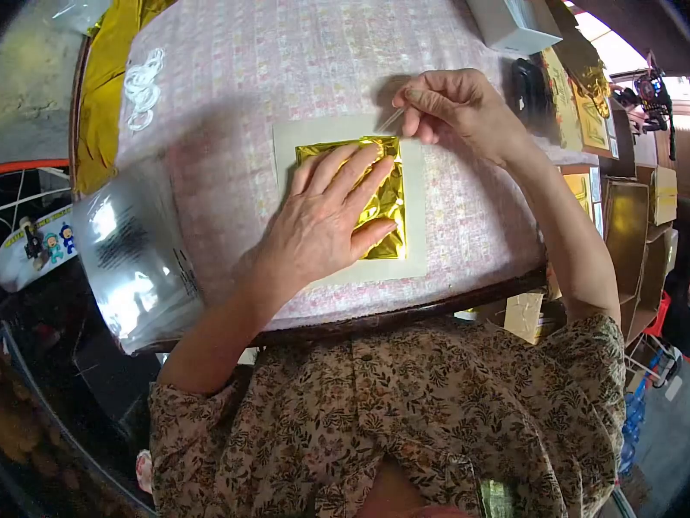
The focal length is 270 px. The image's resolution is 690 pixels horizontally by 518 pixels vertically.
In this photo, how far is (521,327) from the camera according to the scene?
91.4 cm

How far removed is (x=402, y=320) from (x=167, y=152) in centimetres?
36.8

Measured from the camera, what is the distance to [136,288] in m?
0.289

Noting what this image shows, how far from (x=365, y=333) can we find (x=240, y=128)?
29.2 centimetres

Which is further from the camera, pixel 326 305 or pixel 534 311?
pixel 534 311

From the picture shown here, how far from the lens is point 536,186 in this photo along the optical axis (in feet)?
0.641

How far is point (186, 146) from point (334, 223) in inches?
8.20

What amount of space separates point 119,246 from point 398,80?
1.390ft

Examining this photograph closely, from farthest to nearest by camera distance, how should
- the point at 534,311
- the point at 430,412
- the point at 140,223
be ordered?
the point at 534,311, the point at 140,223, the point at 430,412

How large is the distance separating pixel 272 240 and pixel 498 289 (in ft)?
0.994

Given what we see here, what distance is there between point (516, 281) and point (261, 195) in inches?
14.08

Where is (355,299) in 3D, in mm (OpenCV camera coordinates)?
(13, 49, 319)

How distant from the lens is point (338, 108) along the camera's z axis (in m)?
0.266

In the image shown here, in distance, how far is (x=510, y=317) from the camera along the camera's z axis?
93.0 cm

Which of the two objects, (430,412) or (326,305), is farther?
(326,305)

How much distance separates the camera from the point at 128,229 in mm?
268

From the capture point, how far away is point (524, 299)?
0.863 meters

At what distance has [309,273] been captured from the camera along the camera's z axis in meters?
0.276

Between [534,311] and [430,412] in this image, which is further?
[534,311]

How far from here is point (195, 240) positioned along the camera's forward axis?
29.3cm

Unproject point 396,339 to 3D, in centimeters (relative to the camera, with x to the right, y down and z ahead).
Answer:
(6.3, 9.9, 31.6)

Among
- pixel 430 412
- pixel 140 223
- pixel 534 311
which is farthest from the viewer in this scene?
pixel 534 311

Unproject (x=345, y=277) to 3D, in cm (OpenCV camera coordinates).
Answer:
(0.1, 2.2, 31.3)
